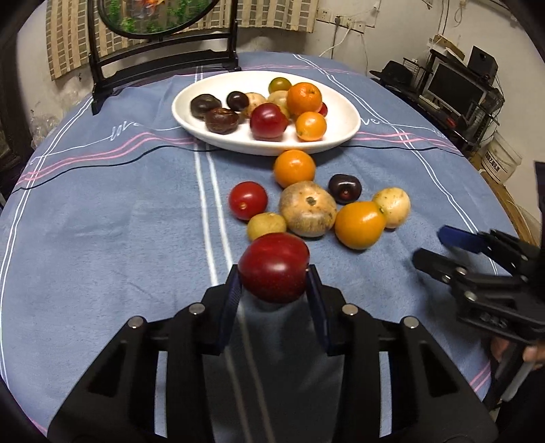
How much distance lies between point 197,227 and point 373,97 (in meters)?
0.454

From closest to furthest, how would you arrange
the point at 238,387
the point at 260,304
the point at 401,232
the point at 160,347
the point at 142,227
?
the point at 160,347, the point at 238,387, the point at 260,304, the point at 142,227, the point at 401,232

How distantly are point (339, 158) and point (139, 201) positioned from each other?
0.217 m

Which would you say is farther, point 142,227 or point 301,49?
point 301,49

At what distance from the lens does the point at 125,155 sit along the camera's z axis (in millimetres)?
200

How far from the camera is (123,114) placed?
26.0cm

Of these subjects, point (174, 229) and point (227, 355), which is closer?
point (227, 355)

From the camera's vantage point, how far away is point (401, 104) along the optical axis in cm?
40.6

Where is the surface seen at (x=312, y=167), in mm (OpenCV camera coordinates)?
(34, -42, 175)

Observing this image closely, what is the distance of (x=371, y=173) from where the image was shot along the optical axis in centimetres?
22.0

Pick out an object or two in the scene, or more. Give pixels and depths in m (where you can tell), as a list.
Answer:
- red tomato (247, 199): 0.153 m
- dark red fruit (274, 268): 0.098 m
- tan fruit (307, 213): 0.147 m
- monitor (453, 89)
- black stand (163, 68): 0.352 m
- white plate (340, 112): 0.277 m

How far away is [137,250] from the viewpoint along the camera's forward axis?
0.139 m

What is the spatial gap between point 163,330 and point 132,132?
258mm

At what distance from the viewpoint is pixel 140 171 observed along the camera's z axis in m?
0.187

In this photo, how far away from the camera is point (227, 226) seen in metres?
0.163

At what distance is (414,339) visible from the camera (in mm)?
52

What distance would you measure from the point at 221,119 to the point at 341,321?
8.85 inches

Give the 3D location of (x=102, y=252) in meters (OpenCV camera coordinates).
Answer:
(-0.144, 0.031, 0.132)
